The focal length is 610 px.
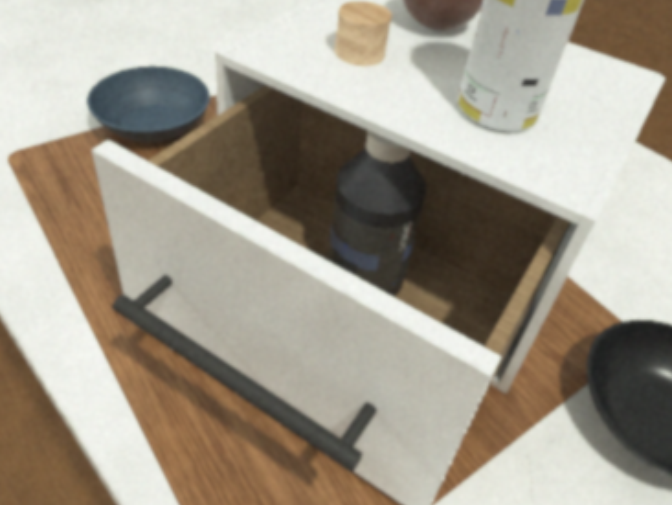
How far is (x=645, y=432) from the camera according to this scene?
44.0 centimetres

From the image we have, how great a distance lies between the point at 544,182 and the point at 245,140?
0.224 meters

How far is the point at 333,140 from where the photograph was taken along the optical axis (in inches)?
20.23

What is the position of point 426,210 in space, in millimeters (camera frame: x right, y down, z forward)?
(75, -35, 502)

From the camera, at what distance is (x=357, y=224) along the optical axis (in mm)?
428

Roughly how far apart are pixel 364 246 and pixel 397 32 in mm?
167

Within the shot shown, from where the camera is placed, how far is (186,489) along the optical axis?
1.282 feet

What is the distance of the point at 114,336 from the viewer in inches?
18.06

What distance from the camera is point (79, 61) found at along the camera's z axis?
706 millimetres

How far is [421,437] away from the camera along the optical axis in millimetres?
330

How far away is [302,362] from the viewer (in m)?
0.354

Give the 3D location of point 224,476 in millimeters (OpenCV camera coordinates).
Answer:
(-69, 139, 398)

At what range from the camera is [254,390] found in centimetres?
33.5

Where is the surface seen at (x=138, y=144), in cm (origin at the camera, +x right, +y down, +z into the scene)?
(-19.8, -10.9, 61.2)
